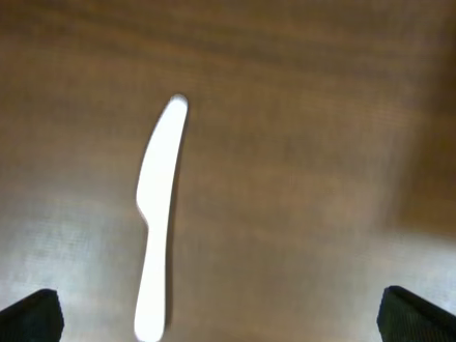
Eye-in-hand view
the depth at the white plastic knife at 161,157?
about 20.6 cm

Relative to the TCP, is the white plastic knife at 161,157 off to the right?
no

